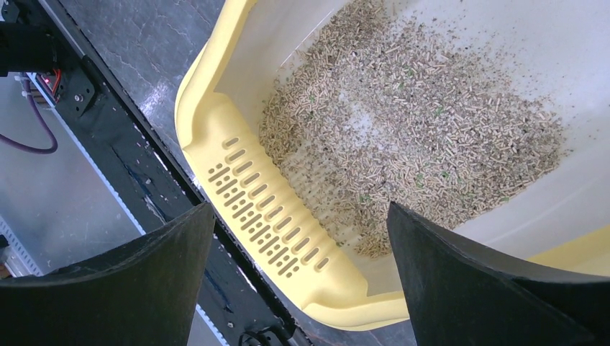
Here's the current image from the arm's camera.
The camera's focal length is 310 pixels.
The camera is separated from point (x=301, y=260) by 27.3 centimetres.
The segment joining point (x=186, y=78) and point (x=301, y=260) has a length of 18.9 centimetres.
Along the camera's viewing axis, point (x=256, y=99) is 34.7 centimetres out.
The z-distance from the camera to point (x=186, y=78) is 27.2 centimetres.
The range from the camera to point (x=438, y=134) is 28.4 centimetres.
